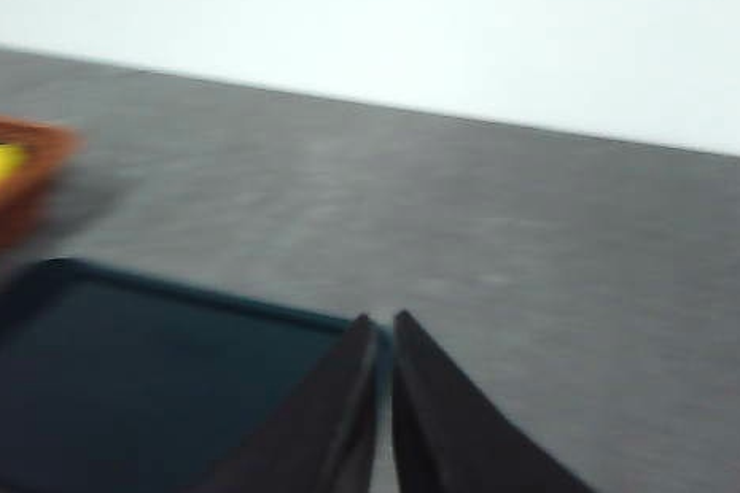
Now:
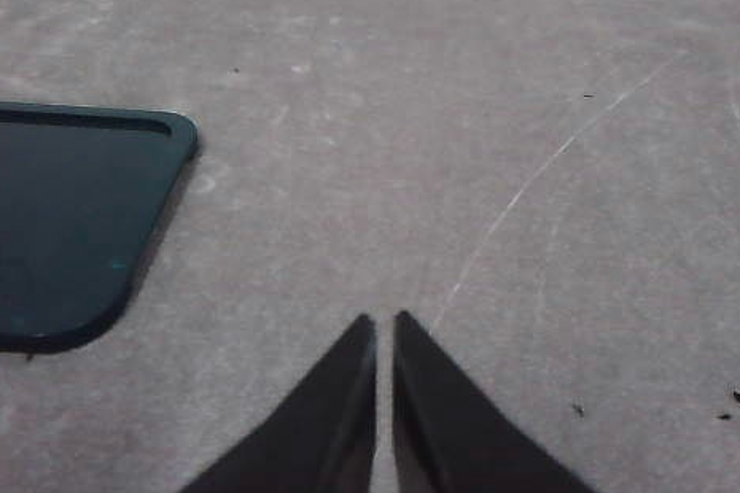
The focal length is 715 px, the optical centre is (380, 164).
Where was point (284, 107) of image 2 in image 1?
[480, 326]
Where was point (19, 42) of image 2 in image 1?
[266, 229]
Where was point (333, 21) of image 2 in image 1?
[531, 226]
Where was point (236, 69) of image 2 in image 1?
[440, 276]
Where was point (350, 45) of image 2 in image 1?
[546, 257]
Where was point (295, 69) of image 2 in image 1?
[492, 281]
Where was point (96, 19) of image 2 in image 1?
[326, 209]
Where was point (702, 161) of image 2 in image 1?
out of view
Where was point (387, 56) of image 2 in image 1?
[580, 274]
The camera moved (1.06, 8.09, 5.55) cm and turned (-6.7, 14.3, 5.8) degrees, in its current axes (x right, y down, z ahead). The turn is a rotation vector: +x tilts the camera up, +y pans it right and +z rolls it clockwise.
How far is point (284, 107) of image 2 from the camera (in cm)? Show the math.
Match in image 1: (480, 326)
Lens distortion: small
Without the rotation = (480, 326) rotated by (6.7, -14.3, -5.8) degrees = (312, 237)
Disparity in y = 237 - 107 = 130 px
Pixels from centre = 237 - 164 = 73 px
Depth = (focal length * move down - pixels from centre * move ahead) / disparity = (715 * 8.09 - 73 * 5.55) / 130 = (5784.35 - 405.15) / 130 = 5379.2 / 130 = 41.4 cm
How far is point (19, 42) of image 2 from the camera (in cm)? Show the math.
Match in image 1: (266, 229)
Lens distortion: small
Without the rotation = (266, 229) rotated by (6.7, -14.3, -5.8) degrees = (76, 168)
Disparity in y = 168 - 42 = 126 px
Pixels from centre = 168 - 164 = 4 px
Depth = (focal length * move down - pixels from centre * move ahead) / disparity = (715 * 8.09 - 4 * 5.55) / 126 = (5784.35 - 22.2) / 126 = 5762.15 / 126 = 45.7 cm
